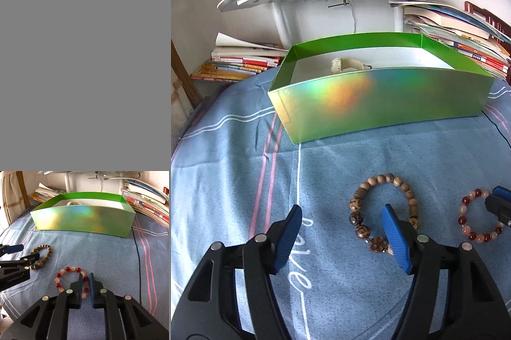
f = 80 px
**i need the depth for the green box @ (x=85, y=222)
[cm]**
17.6cm

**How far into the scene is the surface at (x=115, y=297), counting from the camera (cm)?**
6.3cm

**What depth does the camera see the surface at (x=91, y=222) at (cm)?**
17.1cm

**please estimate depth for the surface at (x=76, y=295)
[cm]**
7.3cm

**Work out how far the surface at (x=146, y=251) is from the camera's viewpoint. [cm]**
15.0cm

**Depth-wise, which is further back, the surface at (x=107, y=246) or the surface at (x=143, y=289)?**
the surface at (x=107, y=246)

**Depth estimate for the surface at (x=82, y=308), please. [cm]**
10.0cm

